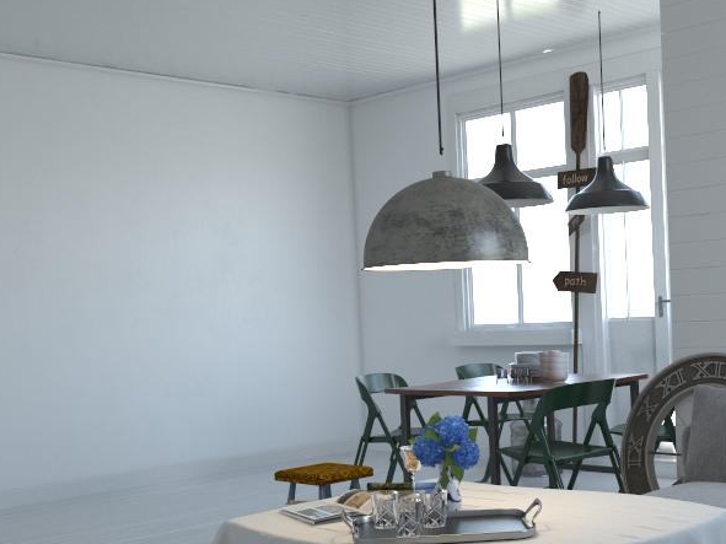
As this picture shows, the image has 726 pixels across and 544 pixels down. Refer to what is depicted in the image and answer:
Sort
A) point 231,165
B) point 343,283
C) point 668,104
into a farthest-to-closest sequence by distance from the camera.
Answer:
point 343,283 → point 231,165 → point 668,104

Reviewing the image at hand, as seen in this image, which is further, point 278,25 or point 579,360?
point 579,360

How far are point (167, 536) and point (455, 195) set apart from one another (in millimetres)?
4509

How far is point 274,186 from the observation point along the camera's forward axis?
35.8ft

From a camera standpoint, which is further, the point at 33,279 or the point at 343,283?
the point at 343,283

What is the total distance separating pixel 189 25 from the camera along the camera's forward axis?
847 cm

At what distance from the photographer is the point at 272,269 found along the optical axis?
10.8 meters

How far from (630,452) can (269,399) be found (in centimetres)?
518

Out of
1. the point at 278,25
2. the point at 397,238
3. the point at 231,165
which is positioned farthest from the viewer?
the point at 231,165

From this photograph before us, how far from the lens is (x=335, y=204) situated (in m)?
11.4

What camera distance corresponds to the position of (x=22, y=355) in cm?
905

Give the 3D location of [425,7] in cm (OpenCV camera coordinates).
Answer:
(47, -195, 819)

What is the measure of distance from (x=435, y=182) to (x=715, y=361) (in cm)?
282

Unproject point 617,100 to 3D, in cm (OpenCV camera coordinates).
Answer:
(215, -145, 924)

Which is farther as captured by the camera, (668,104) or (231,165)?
(231,165)

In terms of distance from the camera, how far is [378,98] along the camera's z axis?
11315 mm

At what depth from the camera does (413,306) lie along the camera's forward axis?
11.0m

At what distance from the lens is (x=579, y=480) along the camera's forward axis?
8686 mm

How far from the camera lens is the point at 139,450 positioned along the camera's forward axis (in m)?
9.71

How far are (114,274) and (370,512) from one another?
6.29 meters

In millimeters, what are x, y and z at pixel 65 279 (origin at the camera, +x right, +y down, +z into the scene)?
(-2500, 70, 9360)

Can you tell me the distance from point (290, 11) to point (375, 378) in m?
2.77

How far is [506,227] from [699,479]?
2.28 m
